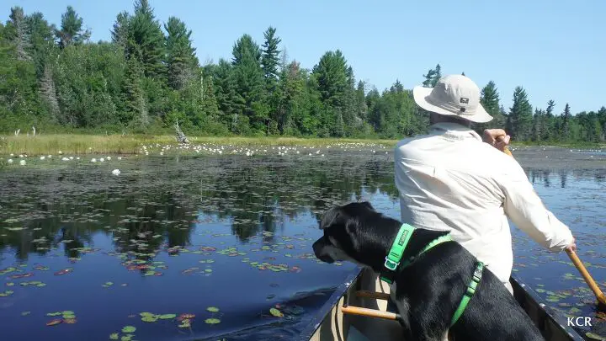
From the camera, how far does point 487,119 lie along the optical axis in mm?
2791

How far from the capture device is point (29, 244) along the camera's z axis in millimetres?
7695

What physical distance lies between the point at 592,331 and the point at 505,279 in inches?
115

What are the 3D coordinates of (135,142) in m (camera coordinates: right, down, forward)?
(-10.43, -1.73, 28.92)

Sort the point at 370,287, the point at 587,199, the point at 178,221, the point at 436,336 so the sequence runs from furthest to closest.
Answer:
the point at 587,199
the point at 178,221
the point at 370,287
the point at 436,336

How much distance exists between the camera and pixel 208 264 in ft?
23.0

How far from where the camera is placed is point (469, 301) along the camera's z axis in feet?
7.94

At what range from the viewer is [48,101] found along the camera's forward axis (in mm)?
43531

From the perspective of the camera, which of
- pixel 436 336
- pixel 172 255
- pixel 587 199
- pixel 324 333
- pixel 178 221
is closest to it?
pixel 436 336

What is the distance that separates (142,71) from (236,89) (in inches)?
450

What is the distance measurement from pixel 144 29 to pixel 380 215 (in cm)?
5802

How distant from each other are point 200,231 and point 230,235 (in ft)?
2.08

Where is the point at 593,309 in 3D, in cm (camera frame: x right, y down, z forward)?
(342, 163, 544)

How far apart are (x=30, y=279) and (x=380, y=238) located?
5.30 metres

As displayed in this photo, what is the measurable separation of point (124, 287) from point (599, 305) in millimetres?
5684

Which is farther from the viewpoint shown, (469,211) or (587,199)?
(587,199)

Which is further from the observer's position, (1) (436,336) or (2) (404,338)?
(2) (404,338)

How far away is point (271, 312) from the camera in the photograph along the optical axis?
17.5 ft

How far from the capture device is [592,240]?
8.64 meters

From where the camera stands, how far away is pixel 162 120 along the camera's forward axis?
4884cm

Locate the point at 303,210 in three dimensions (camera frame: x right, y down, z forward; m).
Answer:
(0.01, 0.97, 11.16)

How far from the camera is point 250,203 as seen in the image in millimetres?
12023

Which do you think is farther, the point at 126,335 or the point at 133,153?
the point at 133,153
